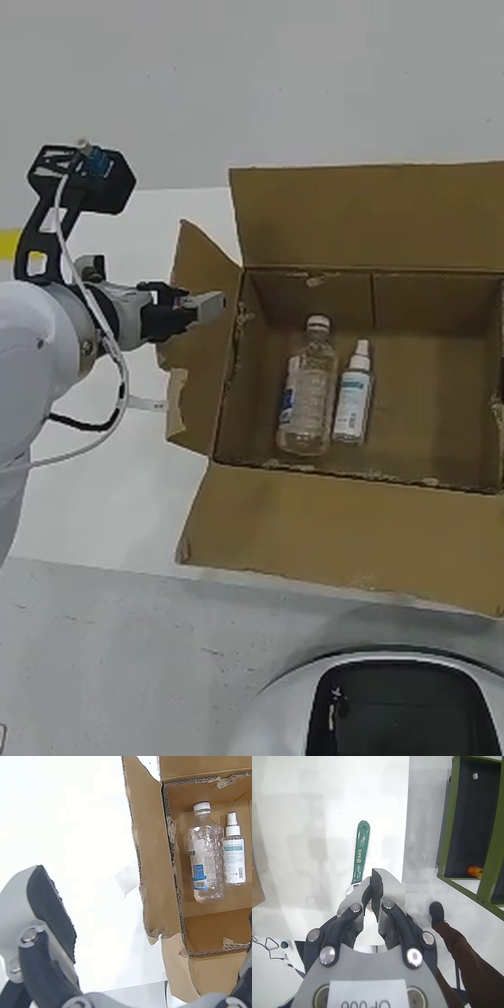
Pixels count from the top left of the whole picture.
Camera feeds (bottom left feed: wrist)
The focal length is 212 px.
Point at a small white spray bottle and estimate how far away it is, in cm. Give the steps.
Position in the image: (235, 853)
Opposite edges: (232, 812), (235, 884)
Size in pixels = √((235 - 232)² + (884 - 812)²) = 72 px
Actual size ≈ 13.9 cm
Distance = focal length × actual size / size in pixels = 212 × 13.9 / 72 = 40.9 cm
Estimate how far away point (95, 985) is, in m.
0.450
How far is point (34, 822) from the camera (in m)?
0.419
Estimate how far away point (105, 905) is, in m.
0.436
